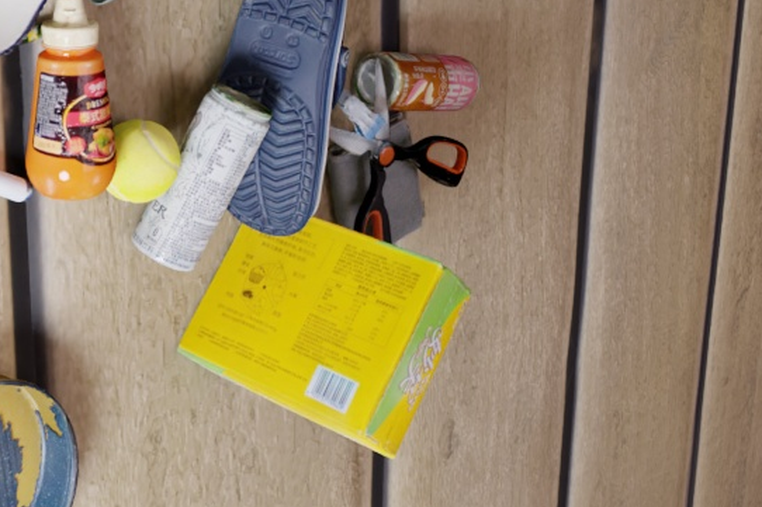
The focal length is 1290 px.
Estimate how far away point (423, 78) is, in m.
1.248
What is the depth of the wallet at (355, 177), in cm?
127.4
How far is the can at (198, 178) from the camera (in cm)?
104.0
